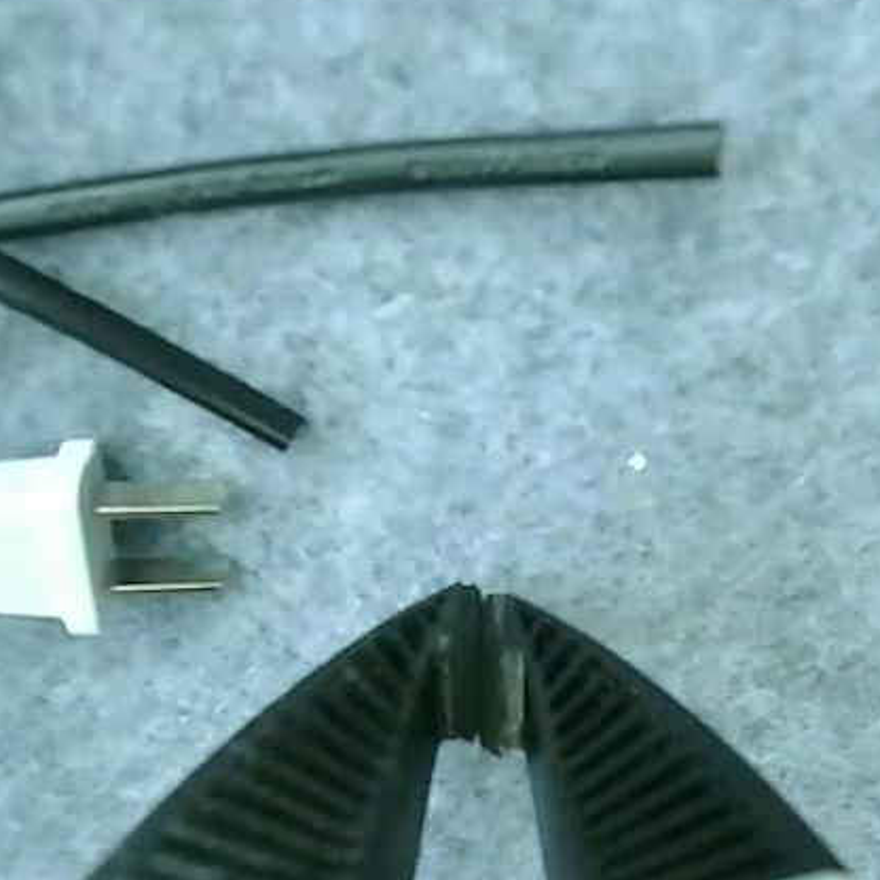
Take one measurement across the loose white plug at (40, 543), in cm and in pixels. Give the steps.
Physical size ~ 2.0 cm
Endpoints: (40, 457), (40, 618)
Size in the image = 618 - 457 = 161 px
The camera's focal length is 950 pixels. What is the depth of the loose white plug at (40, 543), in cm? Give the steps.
Distance from the camera = focal length * physical size / size in the image = 950 * 2.0 / 161 = 11.8 cm
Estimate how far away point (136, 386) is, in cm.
11.7
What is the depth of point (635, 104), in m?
0.100
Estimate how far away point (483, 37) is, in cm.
9.7
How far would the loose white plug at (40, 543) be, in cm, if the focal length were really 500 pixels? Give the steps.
Distance from the camera = focal length * physical size / size in the image = 500 * 2.0 / 161 = 6.2 cm
